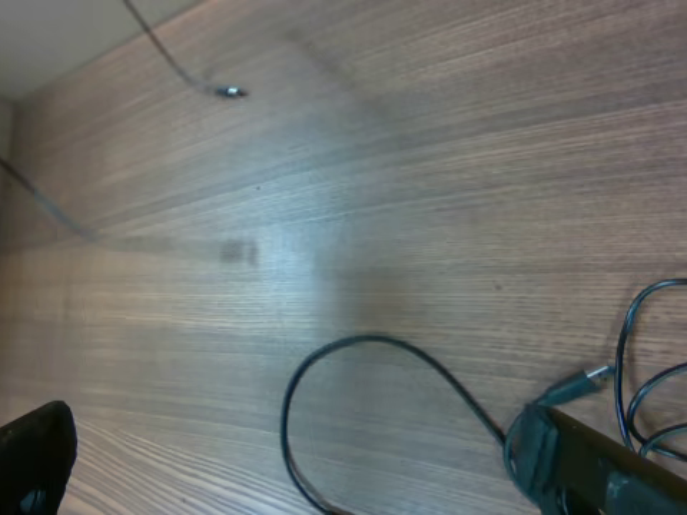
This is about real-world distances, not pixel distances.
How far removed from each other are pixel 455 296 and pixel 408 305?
3.6cm

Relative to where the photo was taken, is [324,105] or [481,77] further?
[324,105]

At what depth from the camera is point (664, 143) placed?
28.6 cm

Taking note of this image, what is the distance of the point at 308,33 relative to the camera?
1.442 ft

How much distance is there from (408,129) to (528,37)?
10.2 centimetres

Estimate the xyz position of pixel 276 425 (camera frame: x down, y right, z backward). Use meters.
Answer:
(0.144, -0.058, -0.395)

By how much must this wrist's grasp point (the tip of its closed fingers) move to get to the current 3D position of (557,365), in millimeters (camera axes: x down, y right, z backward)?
(32, 139, -202)

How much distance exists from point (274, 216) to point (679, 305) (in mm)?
303

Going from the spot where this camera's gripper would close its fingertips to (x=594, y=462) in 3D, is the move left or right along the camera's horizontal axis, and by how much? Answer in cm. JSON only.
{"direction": "right", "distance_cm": 4.8}

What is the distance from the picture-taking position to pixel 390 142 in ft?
1.242

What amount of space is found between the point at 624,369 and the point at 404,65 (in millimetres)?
268

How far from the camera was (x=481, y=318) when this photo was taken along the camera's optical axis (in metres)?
0.324

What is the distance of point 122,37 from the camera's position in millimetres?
603

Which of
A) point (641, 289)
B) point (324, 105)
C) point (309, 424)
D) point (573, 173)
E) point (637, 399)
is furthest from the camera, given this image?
point (324, 105)

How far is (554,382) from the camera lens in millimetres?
296

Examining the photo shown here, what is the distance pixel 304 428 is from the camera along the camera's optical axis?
0.381 meters

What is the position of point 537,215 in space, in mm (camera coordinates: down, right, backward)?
(-28, 126, -315)

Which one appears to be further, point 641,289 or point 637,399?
point 641,289

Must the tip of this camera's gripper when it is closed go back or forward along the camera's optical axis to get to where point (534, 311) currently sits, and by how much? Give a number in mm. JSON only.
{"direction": "forward", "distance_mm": 213}

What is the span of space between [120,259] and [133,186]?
3.59 inches

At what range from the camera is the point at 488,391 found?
0.315 m

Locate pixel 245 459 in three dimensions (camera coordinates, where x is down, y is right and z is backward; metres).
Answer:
(0.181, -0.088, -0.407)

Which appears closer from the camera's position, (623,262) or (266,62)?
(623,262)

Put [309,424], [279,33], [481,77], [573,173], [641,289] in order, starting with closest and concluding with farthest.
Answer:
[641,289] < [573,173] < [481,77] < [309,424] < [279,33]

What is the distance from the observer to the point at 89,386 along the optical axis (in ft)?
1.779

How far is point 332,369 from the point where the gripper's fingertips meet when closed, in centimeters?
28.6

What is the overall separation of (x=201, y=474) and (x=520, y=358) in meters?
0.311
